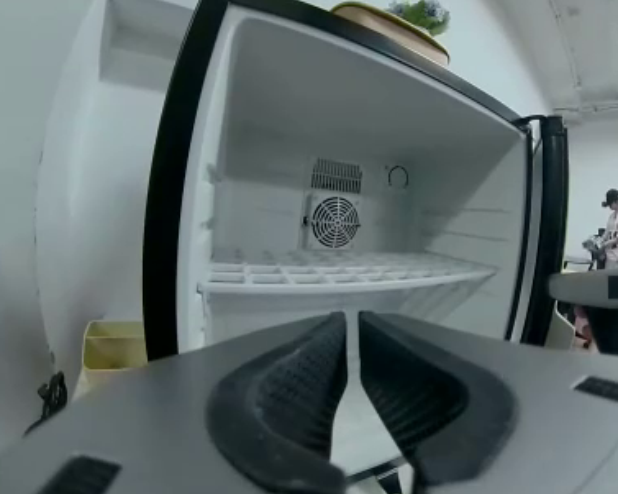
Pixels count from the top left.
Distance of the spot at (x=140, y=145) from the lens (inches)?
19.5 inches

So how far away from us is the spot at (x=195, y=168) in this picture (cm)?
13.6 centimetres

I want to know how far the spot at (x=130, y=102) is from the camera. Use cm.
46.0 centimetres

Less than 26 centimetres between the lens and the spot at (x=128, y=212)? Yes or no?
No

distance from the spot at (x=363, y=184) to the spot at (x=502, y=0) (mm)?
2470 millimetres

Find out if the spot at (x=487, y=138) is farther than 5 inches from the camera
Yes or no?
Yes

